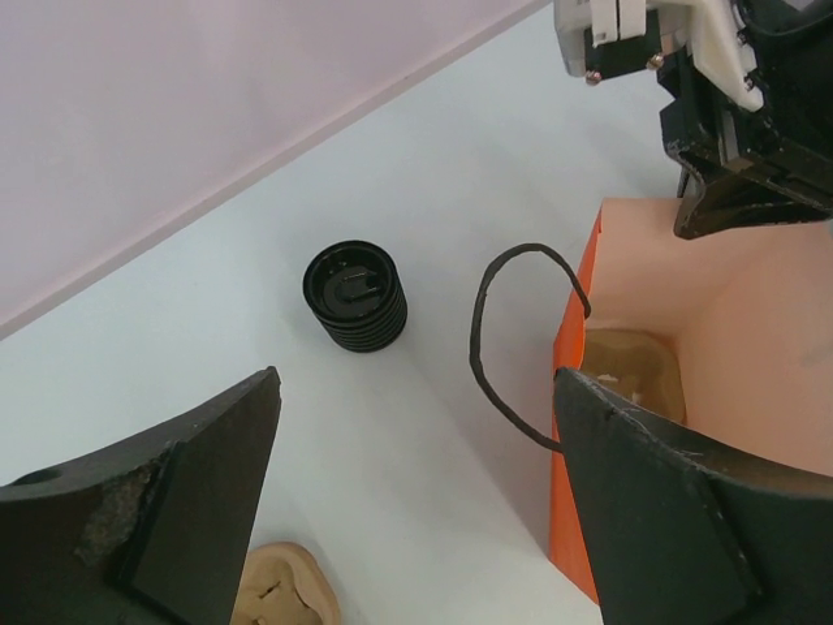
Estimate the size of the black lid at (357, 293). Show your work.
Physical size ≈ 11.2 cm
Endpoints: (328, 249), (390, 342)
Size in the image = √((390 − 328)² + (342 − 249)²) = 112 px
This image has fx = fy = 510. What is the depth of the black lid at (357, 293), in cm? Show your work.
Depth = focal length × physical size ÷ size in the image = 510 × 11.2 ÷ 112 = 51.0 cm
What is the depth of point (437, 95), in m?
0.664
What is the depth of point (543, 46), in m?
0.672
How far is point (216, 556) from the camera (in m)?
0.103
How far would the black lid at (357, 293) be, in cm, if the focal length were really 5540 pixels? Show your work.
Depth = focal length × physical size ÷ size in the image = 5540 × 11.2 ÷ 112 = 554.0 cm
